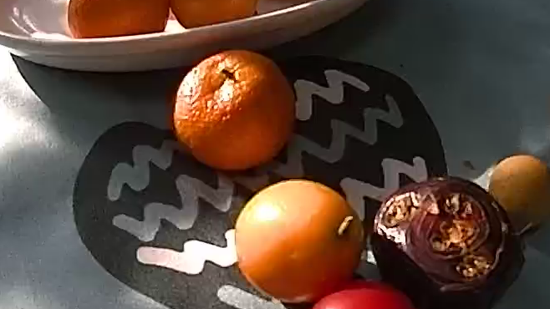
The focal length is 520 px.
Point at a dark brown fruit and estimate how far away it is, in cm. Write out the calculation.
Pixel: (443, 240)
Edges: (387, 199), (506, 288)
Size in the image = √((506 − 387)² + (288 − 199)²) = 149 px
Actual size ≈ 4.5 cm
Depth = focal length × actual size ÷ size in the image = 520 × 4.5 ÷ 149 = 15.7 cm
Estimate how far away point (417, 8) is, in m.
0.27
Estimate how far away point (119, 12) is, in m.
0.18
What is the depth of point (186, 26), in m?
0.21
